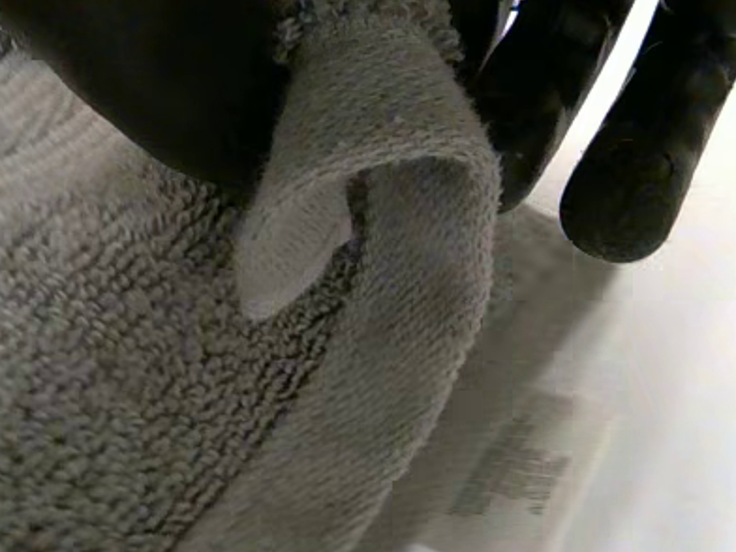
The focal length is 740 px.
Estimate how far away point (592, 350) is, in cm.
18.3
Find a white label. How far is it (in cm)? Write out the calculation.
Pixel: (507, 522)
Endpoints: (484, 461), (574, 508)
Apparent size = √((574 − 484)² + (508 − 461)²) = 102 px
Real size ≈ 2.1 cm
Distance from the camera = focal length × real size ÷ apparent size = 740 × 2.1 ÷ 102 = 15.2 cm
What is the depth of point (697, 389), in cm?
18.6
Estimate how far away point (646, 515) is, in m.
0.16
